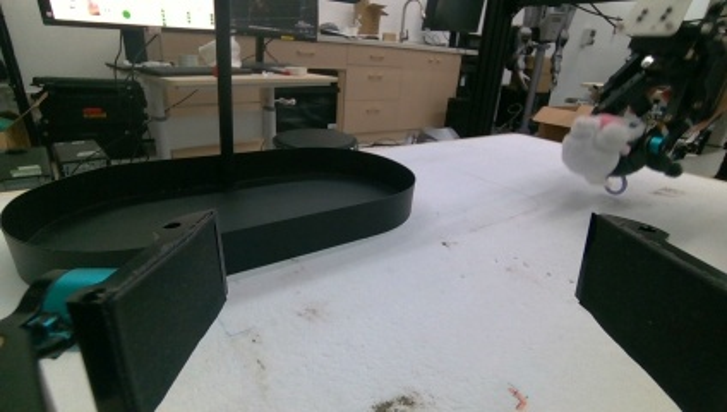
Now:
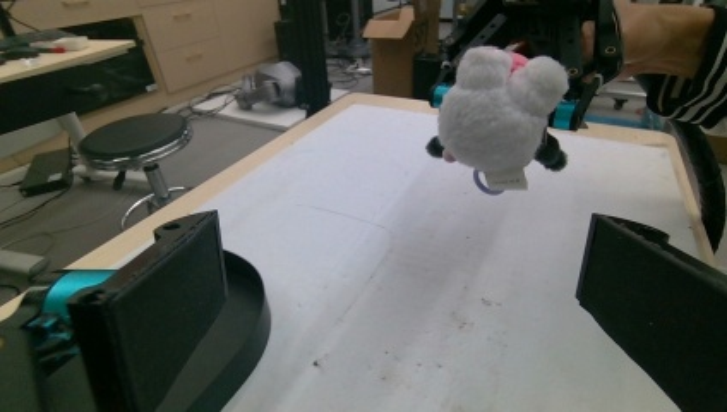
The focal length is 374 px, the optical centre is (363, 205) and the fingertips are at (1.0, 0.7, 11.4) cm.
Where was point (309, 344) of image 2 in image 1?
[441, 233]
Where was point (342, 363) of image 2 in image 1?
[469, 250]
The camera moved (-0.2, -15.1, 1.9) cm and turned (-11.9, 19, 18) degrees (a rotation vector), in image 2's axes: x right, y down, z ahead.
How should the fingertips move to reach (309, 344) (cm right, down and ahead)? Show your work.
Same point in image 1: (441, 233)
Lens distortion: small
Corrected for the turn = (441, 233) rotated by (11.9, -19, -18) degrees = (310, 150)
Parallax in y = 150 - 344 = -194 px
Pixels from centre = 150 - 205 = -55 px
Depth = (focal length * move down - pixels from centre * move ahead) / parallax = (374 * (-15.1) - (-55) * 1.9) / (-194) = (-5647.4 - (-104.5)) / (-194) = -5542.9 / (-194) = 28.6 cm
Right of the camera = (x - centre x) * depth / focal length = (309 - 363) * 28.6 / 374 = -4.1 cm
Down from the camera = (y - centre y) * depth / focal length = (344 - 205) * 28.6 / 374 = 10.6 cm
Offset = (right, down, depth) - fingertips = (-4.1, 10.6, 28.6) - (1.0, 0.7, 11.4) = (-5.1, 9.9, 17.2) cm
Between the fingers? no
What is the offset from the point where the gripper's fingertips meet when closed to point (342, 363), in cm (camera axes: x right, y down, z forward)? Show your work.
Same point in image 1: (469, 250)
Lens distortion: small
Corrected for the turn = (469, 250) rotated by (11.9, -19, -18) degrees = (340, 158)
Parallax in y = 158 - 363 = -205 px
Pixels from centre = 158 - 205 = -47 px
Depth = (focal length * move down - pixels from centre * move ahead) / parallax = (374 * (-15.1) - (-47) * 1.9) / (-205) = (-5647.4 - (-89.3)) / (-205) = -5558.1 / (-205) = 27.1 cm
Right of the camera = (x - centre x) * depth / focal length = (342 - 363) * 27.1 / 374 = -1.5 cm
Down from the camera = (y - centre y) * depth / focal length = (363 - 205) * 27.1 / 374 = 11.4 cm
Offset = (right, down, depth) - fingertips = (-1.5, 11.4, 27.1) - (1.0, 0.7, 11.4) = (-2.5, 10.7, 15.7) cm
Between the fingers? no
